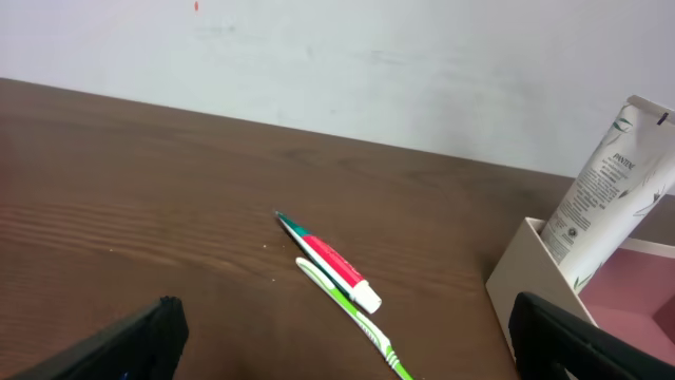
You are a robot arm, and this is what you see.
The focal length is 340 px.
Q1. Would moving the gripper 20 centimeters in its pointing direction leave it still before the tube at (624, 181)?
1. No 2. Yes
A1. 1

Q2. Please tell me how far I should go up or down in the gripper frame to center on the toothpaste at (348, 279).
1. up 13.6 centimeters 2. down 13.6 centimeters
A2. 2

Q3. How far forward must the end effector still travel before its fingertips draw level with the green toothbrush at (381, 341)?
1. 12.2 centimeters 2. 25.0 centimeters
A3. 1

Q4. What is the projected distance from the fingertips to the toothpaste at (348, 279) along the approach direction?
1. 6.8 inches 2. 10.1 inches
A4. 1

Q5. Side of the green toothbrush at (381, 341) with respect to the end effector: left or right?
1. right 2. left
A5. 1

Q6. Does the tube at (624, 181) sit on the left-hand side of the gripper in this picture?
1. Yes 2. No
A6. 2

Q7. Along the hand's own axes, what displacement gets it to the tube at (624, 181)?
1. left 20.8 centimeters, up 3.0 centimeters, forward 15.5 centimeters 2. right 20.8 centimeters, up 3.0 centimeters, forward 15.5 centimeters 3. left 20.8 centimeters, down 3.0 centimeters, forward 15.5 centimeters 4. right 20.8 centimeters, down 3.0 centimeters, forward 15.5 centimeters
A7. 4

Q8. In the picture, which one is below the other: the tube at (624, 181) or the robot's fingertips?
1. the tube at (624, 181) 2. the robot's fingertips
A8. 2

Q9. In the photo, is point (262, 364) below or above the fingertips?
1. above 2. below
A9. 2

